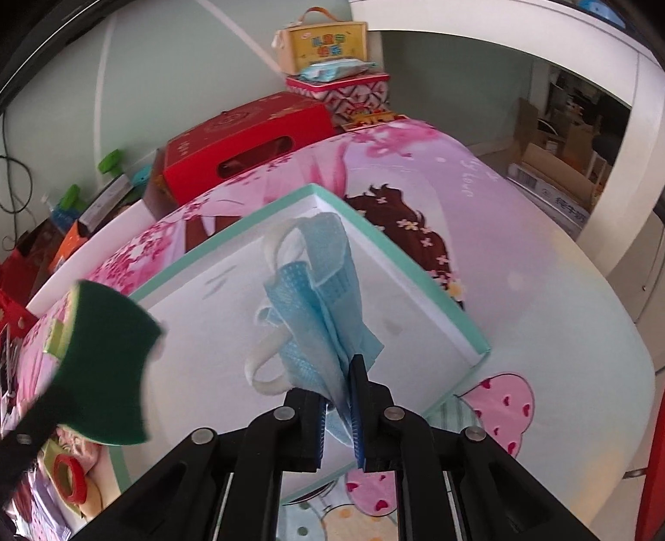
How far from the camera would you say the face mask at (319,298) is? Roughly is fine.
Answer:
Approximately 92 millimetres.
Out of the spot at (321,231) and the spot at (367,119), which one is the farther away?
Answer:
The spot at (367,119).
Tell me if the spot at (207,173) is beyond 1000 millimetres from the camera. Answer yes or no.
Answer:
No.
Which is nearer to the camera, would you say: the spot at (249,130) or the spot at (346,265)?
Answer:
The spot at (346,265).
